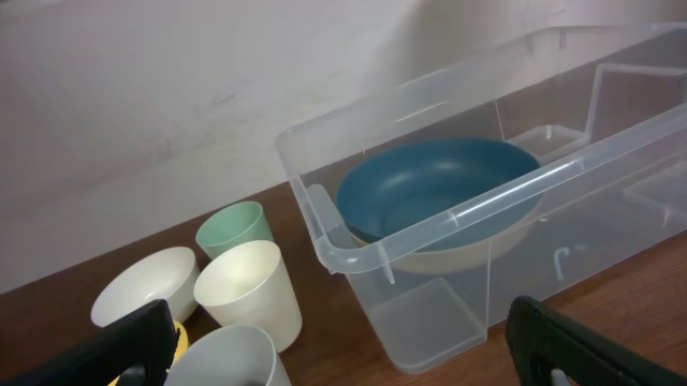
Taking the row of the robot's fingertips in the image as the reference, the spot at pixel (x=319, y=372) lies below it.
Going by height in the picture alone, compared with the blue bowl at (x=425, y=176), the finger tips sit lower.
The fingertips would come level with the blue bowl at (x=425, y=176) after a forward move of 0.324 metres.
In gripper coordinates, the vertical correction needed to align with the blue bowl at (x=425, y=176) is 0.097 metres down.
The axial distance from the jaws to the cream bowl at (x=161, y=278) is 0.277 metres.
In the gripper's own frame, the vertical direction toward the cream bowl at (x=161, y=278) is down.
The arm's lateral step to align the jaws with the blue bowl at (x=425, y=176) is 0.099 metres to the right.
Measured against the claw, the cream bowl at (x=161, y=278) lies left.
